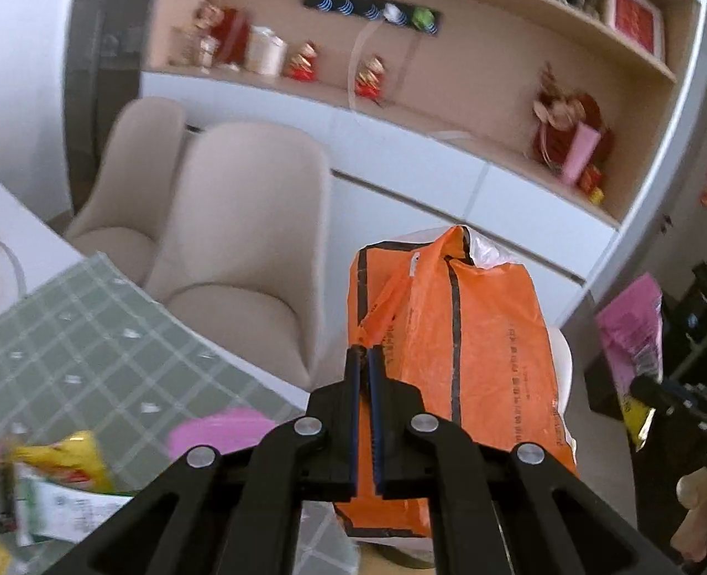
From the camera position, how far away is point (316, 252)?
845 mm

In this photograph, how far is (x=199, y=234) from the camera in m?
0.812

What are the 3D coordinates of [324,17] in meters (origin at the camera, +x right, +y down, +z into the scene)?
(-0.106, -0.925, 0.894)

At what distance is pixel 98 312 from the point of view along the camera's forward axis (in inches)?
14.12

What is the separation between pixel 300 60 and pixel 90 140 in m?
1.146

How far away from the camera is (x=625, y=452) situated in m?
1.247

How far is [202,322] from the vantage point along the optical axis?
814 mm

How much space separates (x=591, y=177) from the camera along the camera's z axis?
804 mm

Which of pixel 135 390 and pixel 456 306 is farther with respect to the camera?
pixel 135 390

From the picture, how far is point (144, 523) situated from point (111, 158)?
1.213m

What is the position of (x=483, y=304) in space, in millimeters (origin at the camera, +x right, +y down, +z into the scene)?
(63, 8, 157)

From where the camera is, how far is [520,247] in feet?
2.760

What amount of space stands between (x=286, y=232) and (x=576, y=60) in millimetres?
1044

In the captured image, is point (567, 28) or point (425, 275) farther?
point (567, 28)

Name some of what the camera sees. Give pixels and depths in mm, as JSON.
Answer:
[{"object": "orange plastic package", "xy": [451, 367], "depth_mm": 136}, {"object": "green checked tablecloth", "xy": [86, 344], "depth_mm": 319}]

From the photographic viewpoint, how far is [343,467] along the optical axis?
71 mm

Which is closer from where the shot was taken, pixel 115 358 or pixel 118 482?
pixel 118 482

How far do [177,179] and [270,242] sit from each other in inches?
11.74
